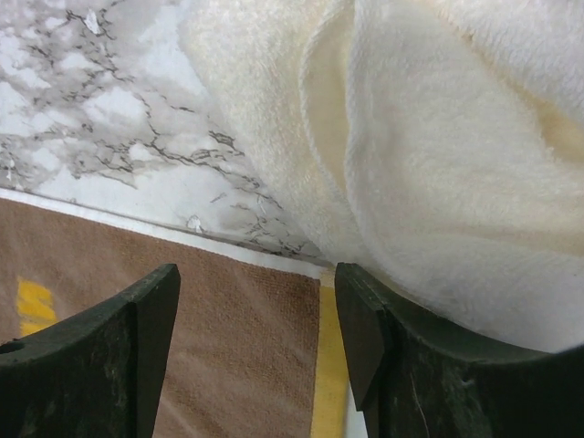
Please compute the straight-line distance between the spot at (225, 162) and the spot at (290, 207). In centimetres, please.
5.2
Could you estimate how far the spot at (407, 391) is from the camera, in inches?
3.0
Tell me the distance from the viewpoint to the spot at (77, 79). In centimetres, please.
21.6
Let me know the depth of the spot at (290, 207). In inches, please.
6.2
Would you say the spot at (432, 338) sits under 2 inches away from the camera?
no
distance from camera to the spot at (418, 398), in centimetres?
7.0
